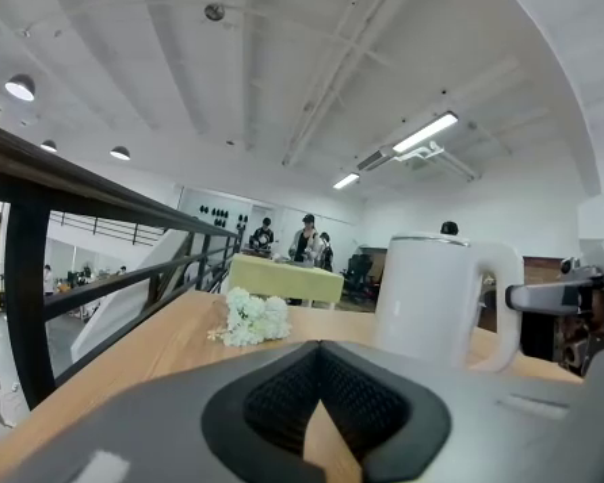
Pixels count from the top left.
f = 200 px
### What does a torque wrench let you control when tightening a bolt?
How much turning force is applied

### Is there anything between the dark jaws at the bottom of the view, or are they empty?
They look empty

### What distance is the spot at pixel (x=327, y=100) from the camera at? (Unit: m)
It's roughly 3.04 metres from the lens.

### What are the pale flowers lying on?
A wooden surface

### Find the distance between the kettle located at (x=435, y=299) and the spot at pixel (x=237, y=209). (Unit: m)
~6.92 metres

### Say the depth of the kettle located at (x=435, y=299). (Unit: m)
The depth is 0.21 metres.

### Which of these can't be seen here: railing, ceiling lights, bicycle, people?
Bicycle

